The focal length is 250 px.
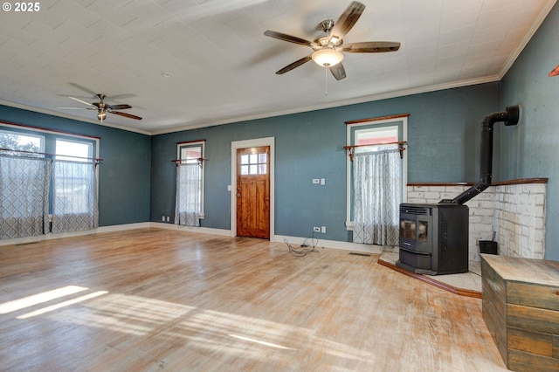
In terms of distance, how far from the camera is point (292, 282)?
10.3ft

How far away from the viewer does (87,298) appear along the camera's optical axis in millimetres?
2650

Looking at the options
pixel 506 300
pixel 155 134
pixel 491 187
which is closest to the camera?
pixel 506 300

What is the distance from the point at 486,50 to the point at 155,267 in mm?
5270

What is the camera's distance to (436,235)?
317 centimetres

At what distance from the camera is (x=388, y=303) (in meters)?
2.55

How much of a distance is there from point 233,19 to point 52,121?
560cm

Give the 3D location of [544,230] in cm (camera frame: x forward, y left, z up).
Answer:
(245, -256, -43)

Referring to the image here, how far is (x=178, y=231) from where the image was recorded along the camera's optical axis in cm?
689

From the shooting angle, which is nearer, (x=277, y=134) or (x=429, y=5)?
(x=429, y=5)

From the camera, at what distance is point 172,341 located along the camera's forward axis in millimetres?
1899

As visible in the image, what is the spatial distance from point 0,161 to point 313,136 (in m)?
6.16

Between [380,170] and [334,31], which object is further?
[380,170]

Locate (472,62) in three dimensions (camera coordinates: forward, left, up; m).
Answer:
(3.45, -2.62, 1.68)

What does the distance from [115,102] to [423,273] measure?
20.1 feet

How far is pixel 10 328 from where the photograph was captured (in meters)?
2.04

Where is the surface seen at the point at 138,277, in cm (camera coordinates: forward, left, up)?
(330, 183, -119)

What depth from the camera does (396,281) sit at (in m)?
3.17

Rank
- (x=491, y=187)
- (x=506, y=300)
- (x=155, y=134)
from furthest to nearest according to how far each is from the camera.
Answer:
(x=155, y=134) → (x=491, y=187) → (x=506, y=300)

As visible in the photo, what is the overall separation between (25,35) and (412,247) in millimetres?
5246

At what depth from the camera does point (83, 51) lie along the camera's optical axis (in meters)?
3.18

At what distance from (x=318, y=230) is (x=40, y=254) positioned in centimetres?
501

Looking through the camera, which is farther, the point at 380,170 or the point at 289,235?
the point at 289,235
